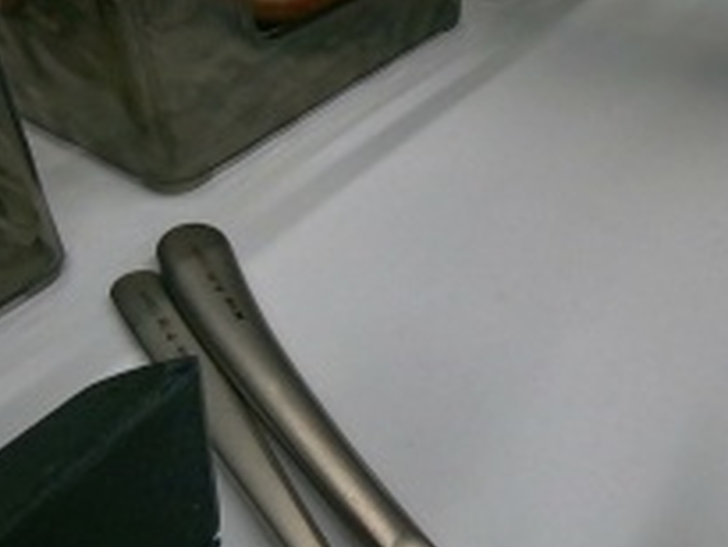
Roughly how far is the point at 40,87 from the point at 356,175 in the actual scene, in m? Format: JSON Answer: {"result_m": 0.087}
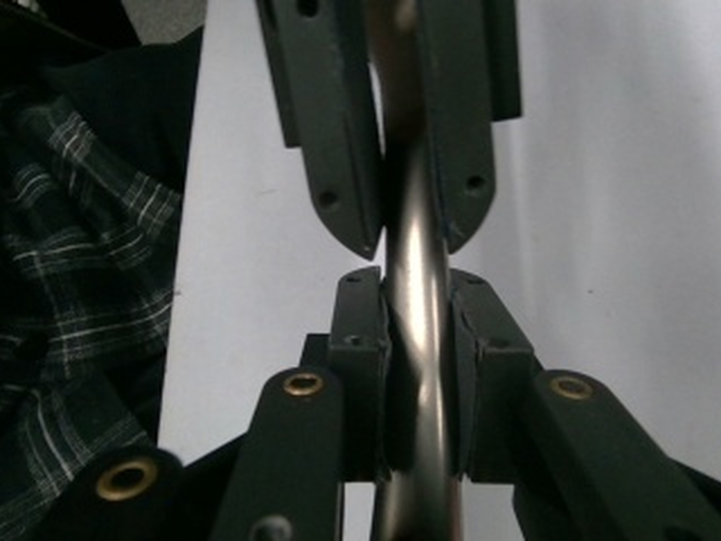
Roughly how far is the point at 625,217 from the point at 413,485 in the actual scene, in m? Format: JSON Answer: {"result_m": 0.109}
